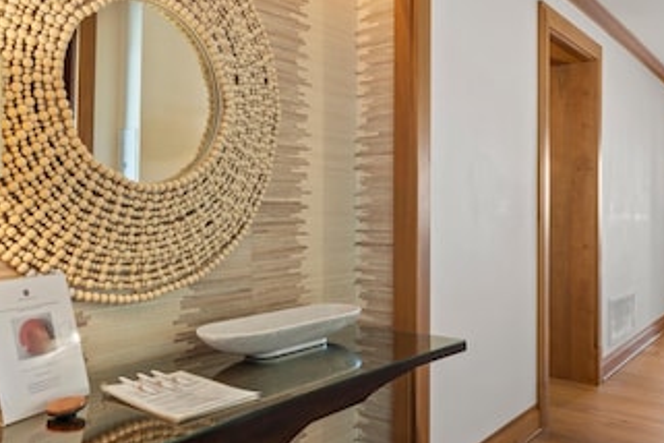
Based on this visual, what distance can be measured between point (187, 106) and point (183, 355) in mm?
725

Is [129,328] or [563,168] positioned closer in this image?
[129,328]

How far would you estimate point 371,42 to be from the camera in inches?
98.4

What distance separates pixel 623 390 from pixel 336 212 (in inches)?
114

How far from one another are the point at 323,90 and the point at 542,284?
71.8 inches

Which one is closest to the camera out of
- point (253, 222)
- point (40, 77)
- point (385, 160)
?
point (40, 77)

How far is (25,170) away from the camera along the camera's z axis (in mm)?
1392

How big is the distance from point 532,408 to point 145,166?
261 cm

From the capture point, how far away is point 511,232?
3.18 metres

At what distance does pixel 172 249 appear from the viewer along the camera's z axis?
1.76 meters

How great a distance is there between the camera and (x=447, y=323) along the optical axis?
264cm

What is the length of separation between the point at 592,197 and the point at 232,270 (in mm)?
3148

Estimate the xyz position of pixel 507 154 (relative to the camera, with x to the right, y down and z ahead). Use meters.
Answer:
(0.86, -0.33, 3.13)

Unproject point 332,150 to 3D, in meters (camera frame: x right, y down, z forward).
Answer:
(-0.01, -0.28, 2.41)

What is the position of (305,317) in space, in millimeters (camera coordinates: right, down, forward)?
(-90, 302, 1972)

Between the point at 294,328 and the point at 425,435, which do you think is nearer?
the point at 294,328

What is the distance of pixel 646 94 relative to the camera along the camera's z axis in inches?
223

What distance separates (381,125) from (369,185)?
24 cm

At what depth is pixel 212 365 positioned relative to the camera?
1.65 metres

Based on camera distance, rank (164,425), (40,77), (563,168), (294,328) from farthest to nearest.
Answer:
(563,168)
(294,328)
(40,77)
(164,425)

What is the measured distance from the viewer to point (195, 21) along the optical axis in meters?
1.78

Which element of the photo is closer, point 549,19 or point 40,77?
point 40,77

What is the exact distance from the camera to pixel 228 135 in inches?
74.9
